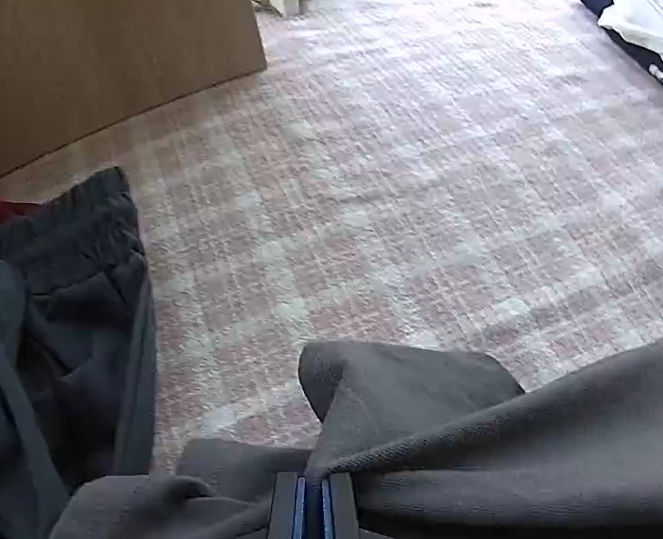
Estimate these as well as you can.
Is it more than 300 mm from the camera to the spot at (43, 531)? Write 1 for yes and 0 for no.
0
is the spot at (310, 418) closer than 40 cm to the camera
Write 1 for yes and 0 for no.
1
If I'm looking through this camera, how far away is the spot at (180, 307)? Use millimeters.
273 mm
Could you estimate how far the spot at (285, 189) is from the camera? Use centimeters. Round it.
31 cm
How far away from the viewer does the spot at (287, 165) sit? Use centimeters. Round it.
33 cm
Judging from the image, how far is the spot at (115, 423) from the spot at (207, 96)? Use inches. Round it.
10 in
